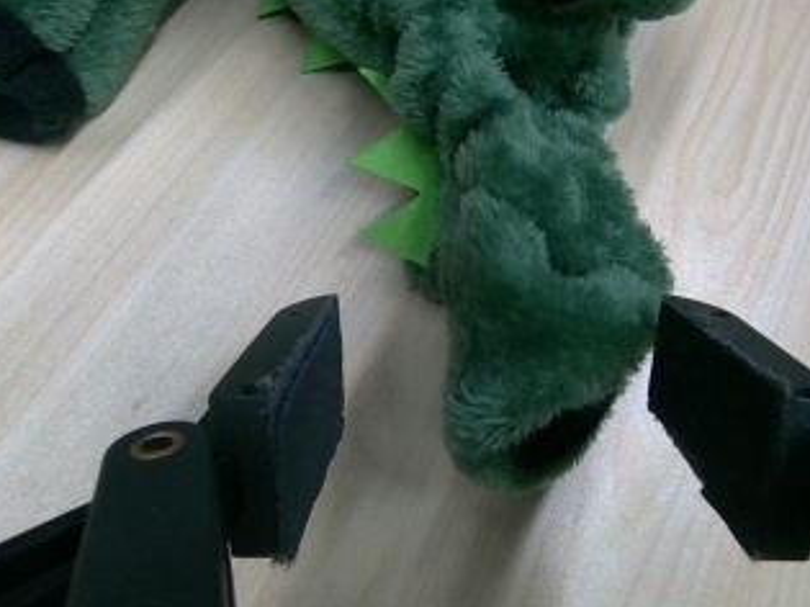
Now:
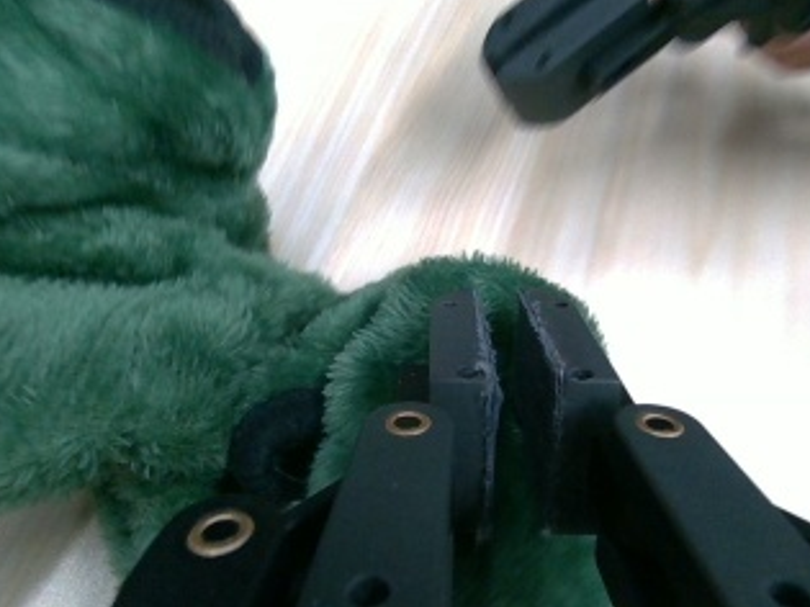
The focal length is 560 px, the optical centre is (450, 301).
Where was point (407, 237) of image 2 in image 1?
out of view
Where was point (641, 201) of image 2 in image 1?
out of view
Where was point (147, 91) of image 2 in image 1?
out of view
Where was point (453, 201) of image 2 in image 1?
out of view
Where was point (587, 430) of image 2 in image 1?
on the gripper
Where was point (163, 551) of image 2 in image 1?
on the gripper
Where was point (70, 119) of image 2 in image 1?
out of view
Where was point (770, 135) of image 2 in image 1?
out of view
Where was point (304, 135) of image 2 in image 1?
out of view
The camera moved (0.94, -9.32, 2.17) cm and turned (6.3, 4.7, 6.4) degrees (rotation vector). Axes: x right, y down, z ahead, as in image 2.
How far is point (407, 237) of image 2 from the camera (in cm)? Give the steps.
In image 1: out of view, so can't triangulate
Estimated depth: about 18.1 cm
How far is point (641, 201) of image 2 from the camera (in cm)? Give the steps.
In image 1: out of view, so can't triangulate
Estimated depth: about 21.1 cm
